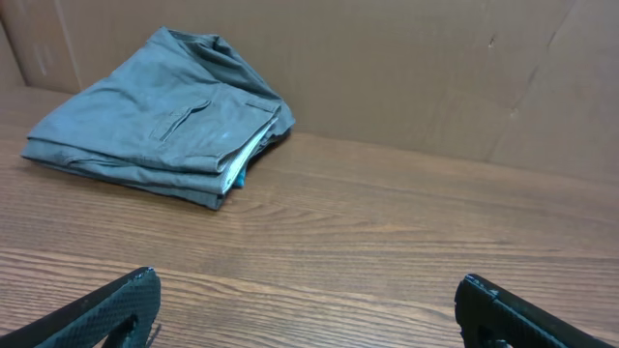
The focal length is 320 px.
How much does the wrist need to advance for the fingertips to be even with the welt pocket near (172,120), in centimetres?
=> 34.0 cm
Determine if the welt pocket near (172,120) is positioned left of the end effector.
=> yes
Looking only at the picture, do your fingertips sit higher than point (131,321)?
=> yes
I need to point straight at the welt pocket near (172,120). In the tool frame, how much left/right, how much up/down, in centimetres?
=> left by 18.7 cm and down by 4.8 cm
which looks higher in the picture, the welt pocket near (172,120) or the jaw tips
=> the welt pocket near (172,120)
